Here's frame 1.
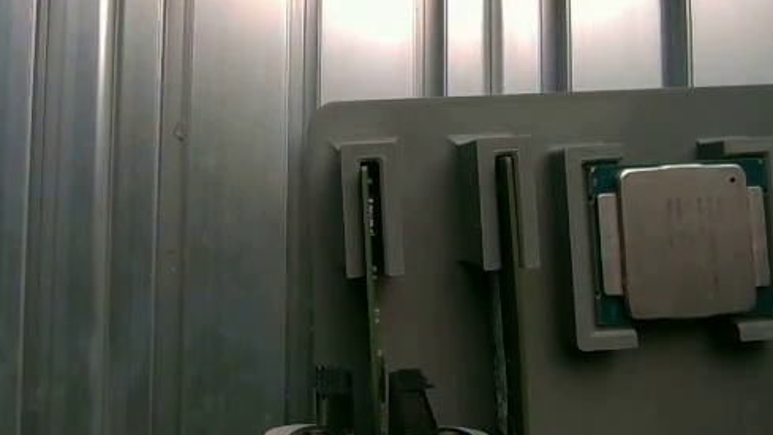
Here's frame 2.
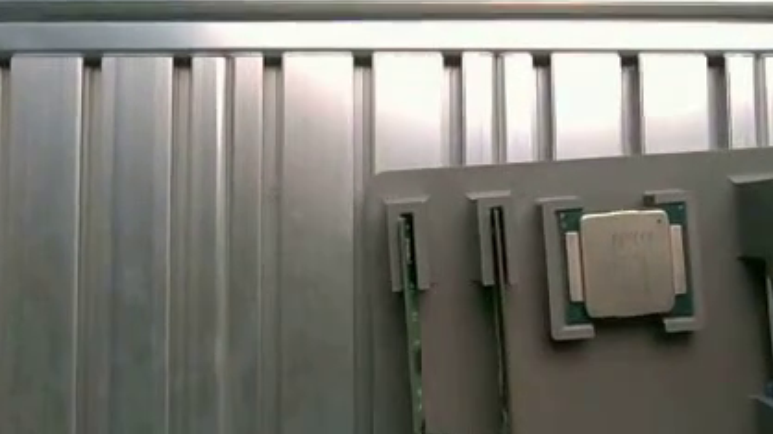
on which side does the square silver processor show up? right
